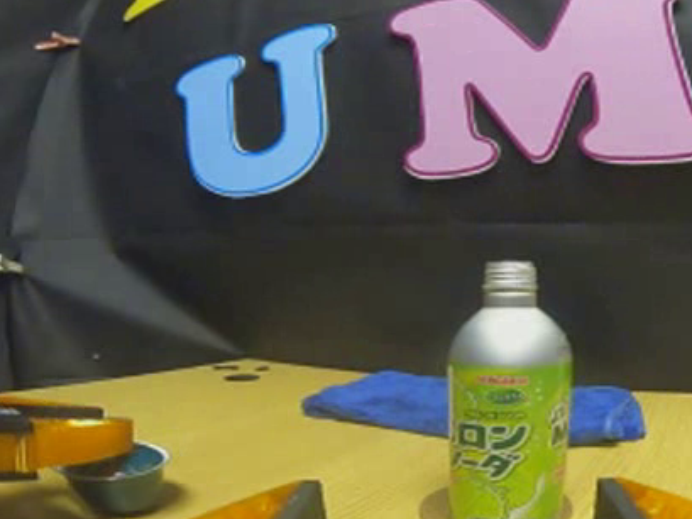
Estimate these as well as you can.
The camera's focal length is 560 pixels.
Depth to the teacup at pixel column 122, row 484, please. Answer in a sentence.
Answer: It's roughly 297 millimeters from the lens.
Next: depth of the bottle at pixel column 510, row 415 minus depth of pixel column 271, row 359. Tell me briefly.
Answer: Something like -596 millimeters.
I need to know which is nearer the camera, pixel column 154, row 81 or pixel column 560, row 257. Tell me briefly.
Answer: Pixel column 560, row 257, by the look of it.
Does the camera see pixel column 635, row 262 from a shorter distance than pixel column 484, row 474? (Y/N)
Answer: N
